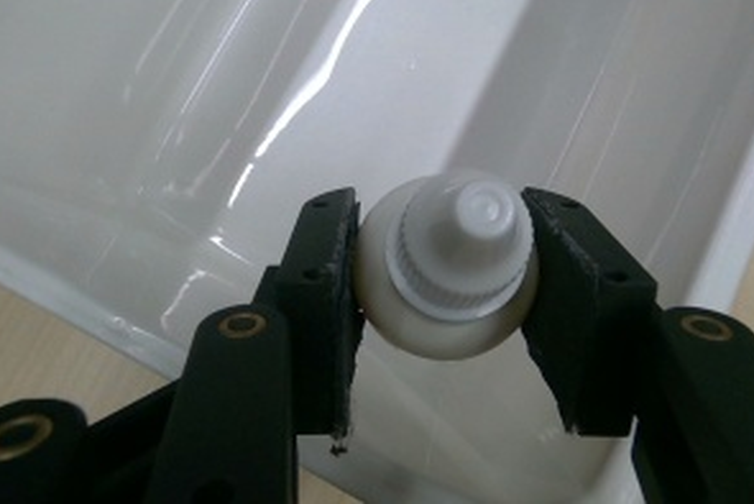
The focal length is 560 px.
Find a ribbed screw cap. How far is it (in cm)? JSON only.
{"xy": [446, 267], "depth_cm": 7.9}
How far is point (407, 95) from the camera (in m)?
0.236
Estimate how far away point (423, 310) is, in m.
0.086
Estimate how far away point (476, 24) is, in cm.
24.1
